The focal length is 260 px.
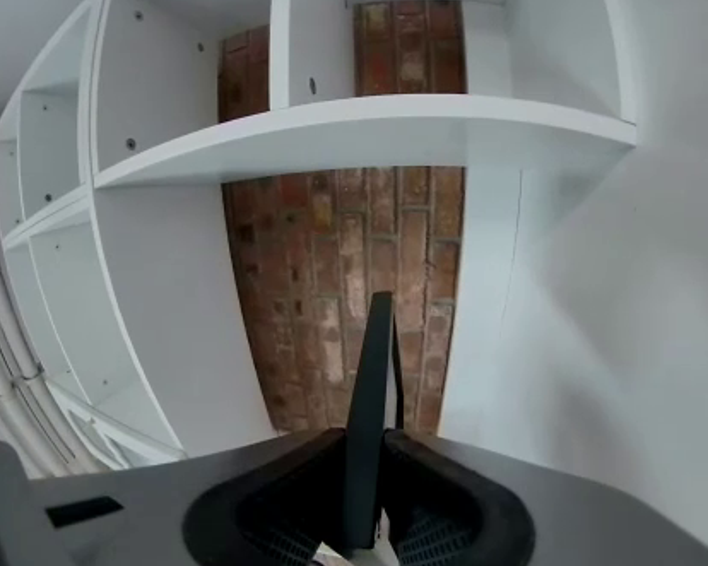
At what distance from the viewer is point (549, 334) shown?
23.7cm

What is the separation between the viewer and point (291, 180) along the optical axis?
0.476 metres

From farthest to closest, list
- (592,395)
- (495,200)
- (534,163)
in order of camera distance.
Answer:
(495,200) > (534,163) > (592,395)

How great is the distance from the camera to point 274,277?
0.544 metres

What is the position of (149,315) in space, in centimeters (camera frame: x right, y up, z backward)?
(-27.9, -3.9, -30.1)

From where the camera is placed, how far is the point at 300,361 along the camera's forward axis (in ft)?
1.953

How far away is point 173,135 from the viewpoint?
30.5cm

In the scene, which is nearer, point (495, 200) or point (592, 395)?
point (592, 395)

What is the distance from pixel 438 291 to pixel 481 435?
0.295 meters

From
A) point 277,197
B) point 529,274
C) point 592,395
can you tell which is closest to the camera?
point 592,395

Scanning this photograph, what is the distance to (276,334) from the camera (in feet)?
1.926

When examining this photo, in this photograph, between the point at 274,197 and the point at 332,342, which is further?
the point at 332,342

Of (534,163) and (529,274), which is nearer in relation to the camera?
(534,163)

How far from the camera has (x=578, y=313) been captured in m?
0.187

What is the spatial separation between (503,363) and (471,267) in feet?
0.538

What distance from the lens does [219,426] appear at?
42.0 cm

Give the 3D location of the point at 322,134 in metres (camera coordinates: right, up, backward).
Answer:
(-0.024, 0.110, -0.179)

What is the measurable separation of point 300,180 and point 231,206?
0.540 feet

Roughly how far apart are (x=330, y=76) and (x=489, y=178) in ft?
0.804

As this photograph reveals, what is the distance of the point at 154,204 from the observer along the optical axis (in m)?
0.304

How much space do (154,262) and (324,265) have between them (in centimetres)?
29.4

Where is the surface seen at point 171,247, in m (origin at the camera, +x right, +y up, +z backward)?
(-0.267, 0.057, -0.340)

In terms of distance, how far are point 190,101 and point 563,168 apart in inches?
19.64
